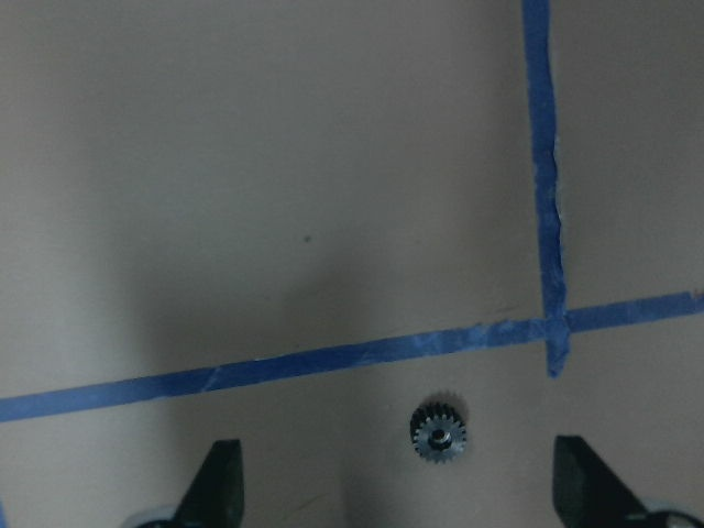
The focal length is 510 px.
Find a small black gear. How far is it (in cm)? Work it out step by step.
Pixel: (438, 431)
Edge pixels: (410, 432), (465, 432)
Apparent span = 465 − 410 = 55 px
True span ≈ 2.2 cm
Distance = focal length × true span ÷ apparent span = 510 × 2.2 ÷ 55 = 20.4 cm
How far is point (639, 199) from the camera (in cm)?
19.5
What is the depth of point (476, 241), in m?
0.20
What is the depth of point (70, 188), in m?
0.19
